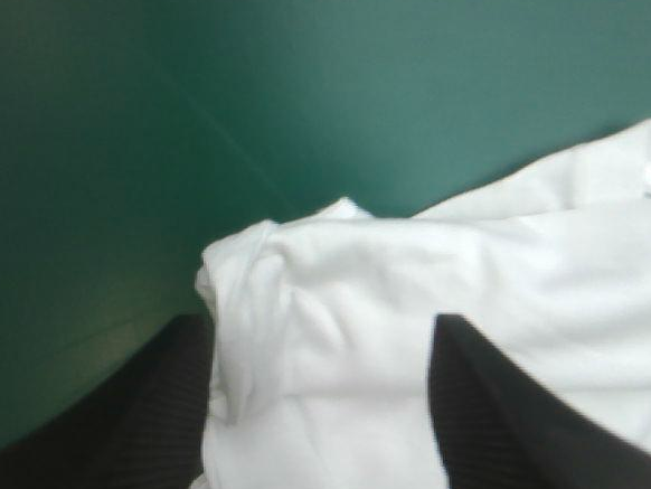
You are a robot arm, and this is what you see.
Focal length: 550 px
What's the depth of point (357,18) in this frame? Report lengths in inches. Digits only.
8.2
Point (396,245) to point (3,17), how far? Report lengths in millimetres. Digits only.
180
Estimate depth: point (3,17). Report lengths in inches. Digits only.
8.5
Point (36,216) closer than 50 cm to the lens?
Yes.
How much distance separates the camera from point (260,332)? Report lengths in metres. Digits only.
0.226
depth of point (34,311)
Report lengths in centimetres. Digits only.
23.3
